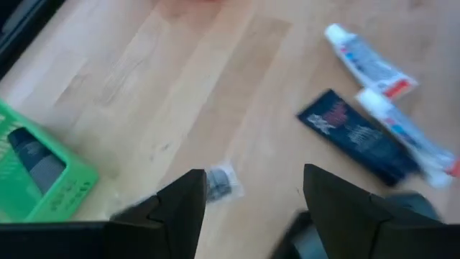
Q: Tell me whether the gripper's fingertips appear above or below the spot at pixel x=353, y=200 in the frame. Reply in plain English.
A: The gripper's fingertips appear above the spot at pixel x=353, y=200 in the frame.
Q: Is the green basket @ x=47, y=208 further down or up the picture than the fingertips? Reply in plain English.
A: The green basket @ x=47, y=208 is further down in the picture.
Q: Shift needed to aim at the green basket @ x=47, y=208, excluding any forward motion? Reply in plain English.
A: Shift 177 millimetres to the left and 80 millimetres down.
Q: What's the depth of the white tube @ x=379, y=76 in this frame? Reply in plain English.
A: 214 millimetres, roughly.
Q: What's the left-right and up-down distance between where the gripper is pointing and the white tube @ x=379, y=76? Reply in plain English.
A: Shift it 126 millimetres to the right and 31 millimetres up.
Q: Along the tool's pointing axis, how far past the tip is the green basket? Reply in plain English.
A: That'd be 75 millimetres.
